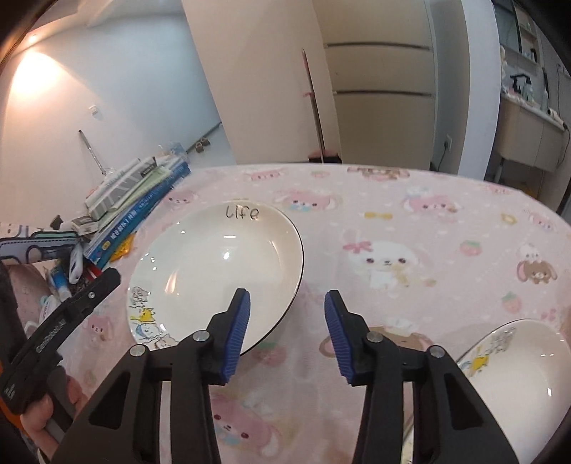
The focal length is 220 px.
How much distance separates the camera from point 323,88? Maybe 103.8 cm.
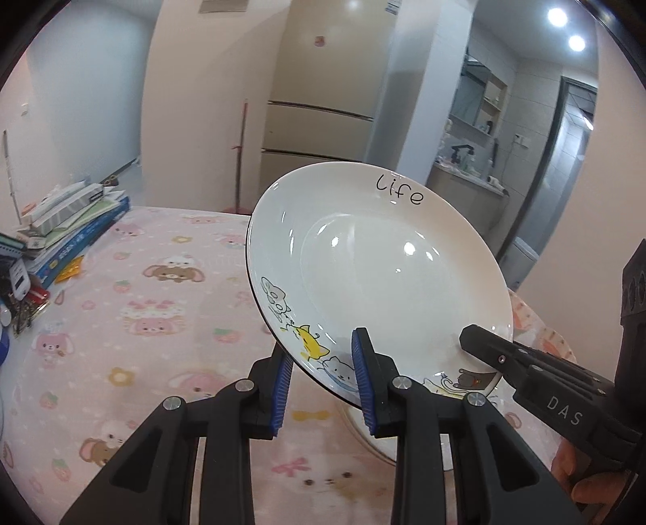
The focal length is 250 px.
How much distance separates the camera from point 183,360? Maybe 22.0 cm.
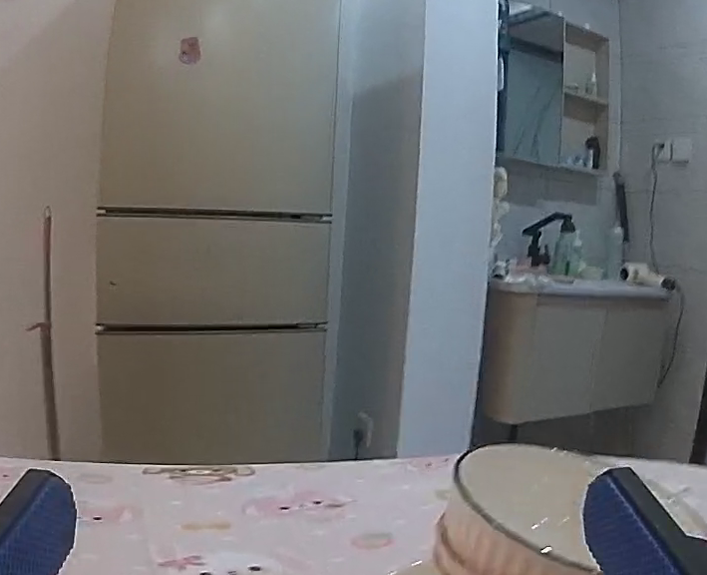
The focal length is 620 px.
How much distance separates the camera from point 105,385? Maybe 122.6 cm.
